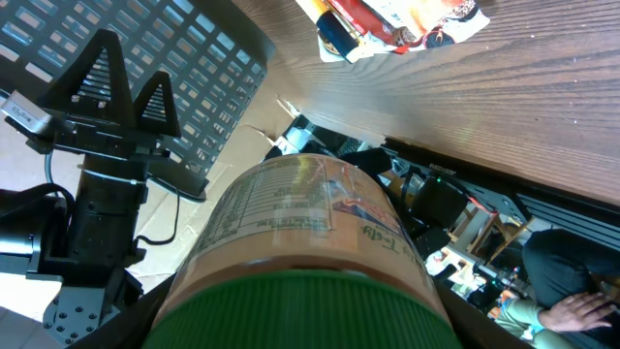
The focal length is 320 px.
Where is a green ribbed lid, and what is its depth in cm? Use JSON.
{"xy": [287, 309], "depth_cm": 5.2}
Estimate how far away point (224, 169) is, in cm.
86.9
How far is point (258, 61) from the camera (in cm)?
49.6
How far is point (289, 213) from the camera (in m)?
0.073
